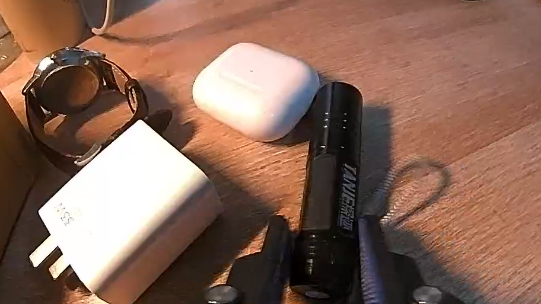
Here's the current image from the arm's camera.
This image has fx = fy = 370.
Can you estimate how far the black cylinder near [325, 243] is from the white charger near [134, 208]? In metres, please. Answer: around 0.062 m
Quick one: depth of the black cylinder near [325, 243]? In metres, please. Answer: around 0.110 m
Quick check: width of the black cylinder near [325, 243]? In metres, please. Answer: around 0.018 m
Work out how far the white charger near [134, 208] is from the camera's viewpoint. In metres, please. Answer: around 0.104 m
